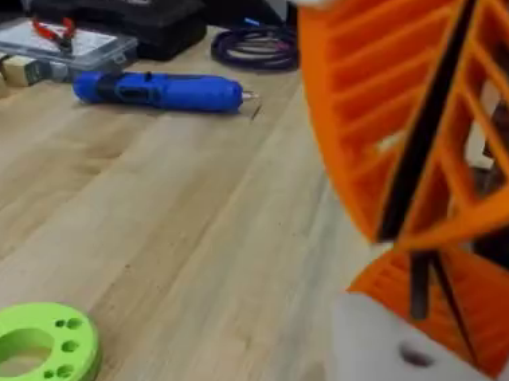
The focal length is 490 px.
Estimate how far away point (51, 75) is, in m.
0.66
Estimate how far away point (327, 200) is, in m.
0.51
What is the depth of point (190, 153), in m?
0.55
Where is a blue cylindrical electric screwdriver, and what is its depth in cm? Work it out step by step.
Location: (157, 89)
Endpoints: (72, 84), (245, 96)
Apparent size = √((245 - 72)² + (96 - 84)²) = 173 px
True size ≈ 21.0 cm
Depth = focal length · true size / apparent size = 490 · 21.0 / 173 = 59.5 cm
